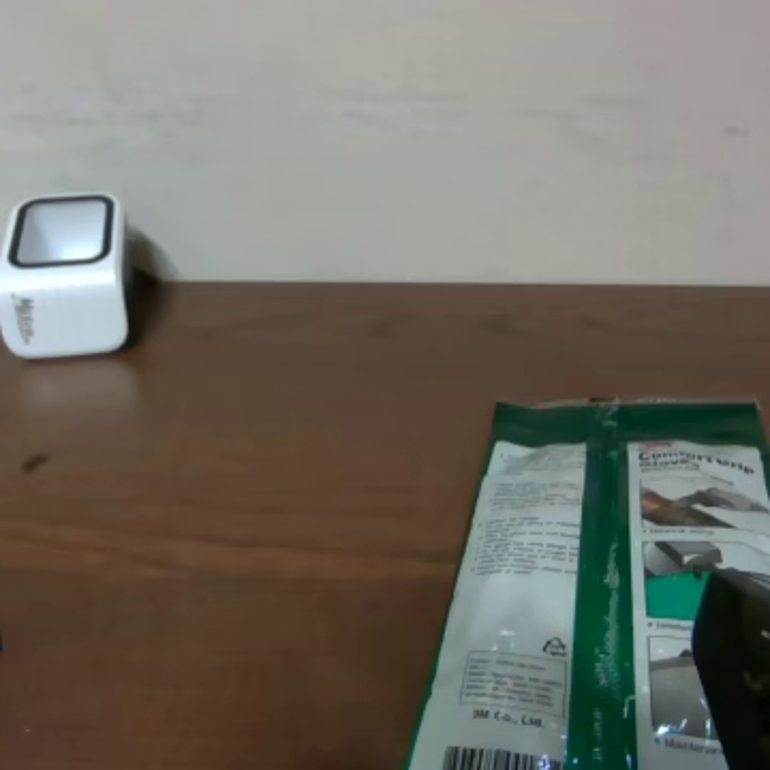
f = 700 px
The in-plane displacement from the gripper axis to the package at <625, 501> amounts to 0.13 m to the right and 0.10 m down.
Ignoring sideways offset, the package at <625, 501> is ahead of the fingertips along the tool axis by 0.18 m.
